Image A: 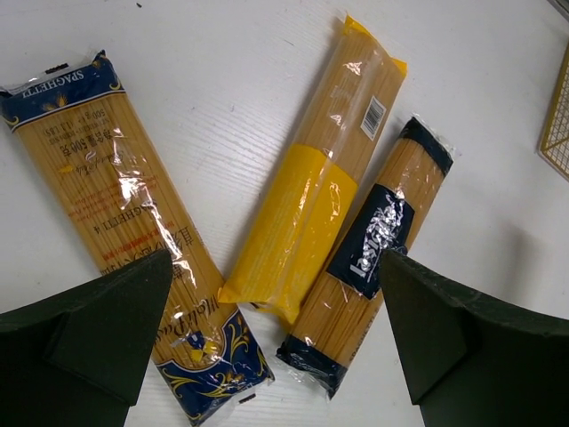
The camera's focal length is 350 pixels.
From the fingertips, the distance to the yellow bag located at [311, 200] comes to 162 mm.
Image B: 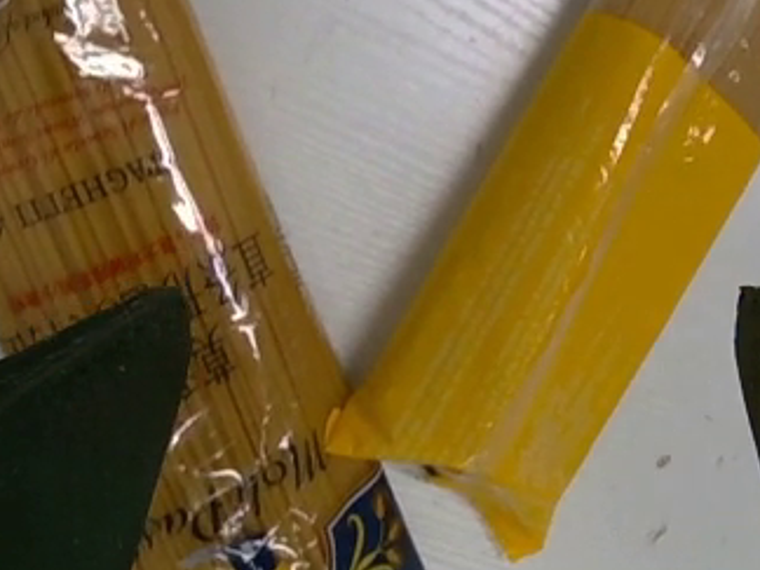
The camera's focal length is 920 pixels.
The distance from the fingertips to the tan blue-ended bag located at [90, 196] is 118 mm.
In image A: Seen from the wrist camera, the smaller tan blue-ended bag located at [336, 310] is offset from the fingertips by 51 mm right.
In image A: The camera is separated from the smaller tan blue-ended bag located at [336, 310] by 315 mm.
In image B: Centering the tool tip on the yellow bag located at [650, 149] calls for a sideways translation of 54 mm right.
